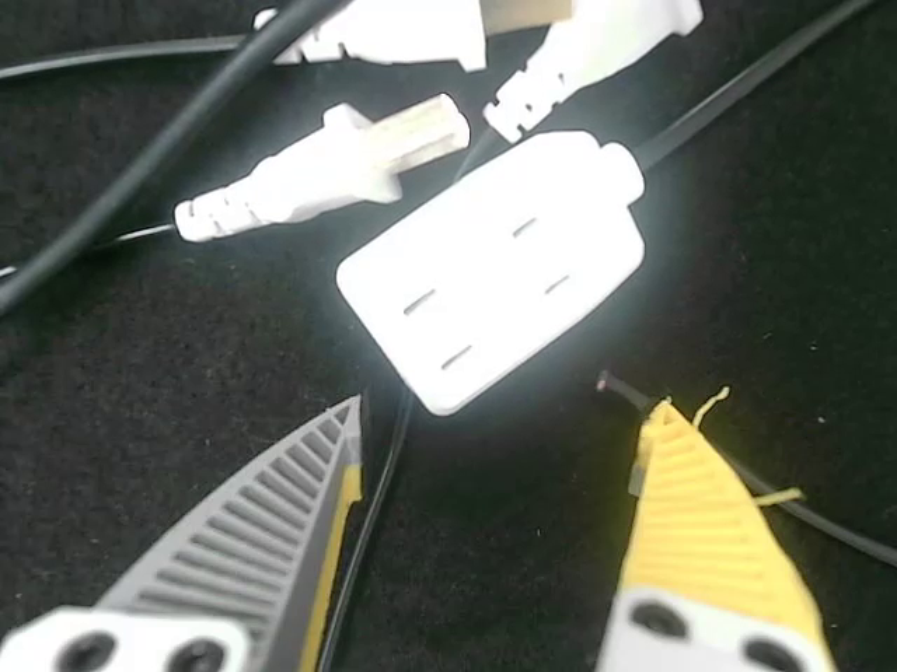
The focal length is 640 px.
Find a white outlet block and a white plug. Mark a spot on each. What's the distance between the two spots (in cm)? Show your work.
White outlet block: at (515, 252), depth ≈ 10.5 cm
White plug: at (608, 34), depth ≈ 10.9 cm
Difference in the image plane ≈ 4.1 cm
Depth difference = 10.9 − 10.5 = 0.4 cm
Total distance = √(difference in the image plane² + depth difference²) = √(4.1² + 0.4²) = 4.1 cm
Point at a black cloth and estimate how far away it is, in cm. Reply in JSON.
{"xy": [170, 357], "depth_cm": 12.8}
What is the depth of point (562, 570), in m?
0.145
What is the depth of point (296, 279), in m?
0.126
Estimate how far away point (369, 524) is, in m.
0.139
